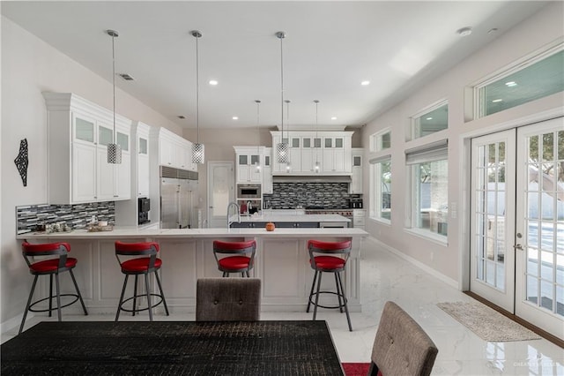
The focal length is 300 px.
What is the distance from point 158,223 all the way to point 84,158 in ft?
6.78

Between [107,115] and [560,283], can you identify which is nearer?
[560,283]

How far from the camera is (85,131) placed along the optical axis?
3885 millimetres

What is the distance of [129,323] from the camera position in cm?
159

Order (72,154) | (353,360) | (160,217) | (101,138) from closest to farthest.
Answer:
(353,360)
(72,154)
(101,138)
(160,217)

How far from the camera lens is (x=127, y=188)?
16.1 ft

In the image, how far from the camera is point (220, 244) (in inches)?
126

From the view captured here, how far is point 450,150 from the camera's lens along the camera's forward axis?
443 centimetres

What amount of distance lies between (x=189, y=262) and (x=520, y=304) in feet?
12.2

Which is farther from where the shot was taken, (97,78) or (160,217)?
(160,217)

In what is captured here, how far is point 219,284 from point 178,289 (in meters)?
2.10

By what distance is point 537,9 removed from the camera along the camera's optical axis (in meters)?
2.89

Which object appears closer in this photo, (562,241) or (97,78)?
(562,241)

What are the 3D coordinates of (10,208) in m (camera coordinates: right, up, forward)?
(-2.77, -0.21, 3.09)

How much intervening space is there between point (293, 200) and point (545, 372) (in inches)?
253

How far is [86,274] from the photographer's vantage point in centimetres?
356

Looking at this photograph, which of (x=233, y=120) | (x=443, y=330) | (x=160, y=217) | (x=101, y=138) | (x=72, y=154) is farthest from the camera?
(x=233, y=120)

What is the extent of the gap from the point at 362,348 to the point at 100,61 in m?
4.60

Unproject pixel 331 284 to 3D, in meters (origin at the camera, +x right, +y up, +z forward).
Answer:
(0.60, -1.16, 3.64)

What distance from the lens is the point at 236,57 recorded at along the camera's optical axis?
3.92 metres

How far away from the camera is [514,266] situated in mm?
3367

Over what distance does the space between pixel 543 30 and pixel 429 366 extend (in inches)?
136

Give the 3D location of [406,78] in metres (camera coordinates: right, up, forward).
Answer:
(1.92, 1.69, 4.67)
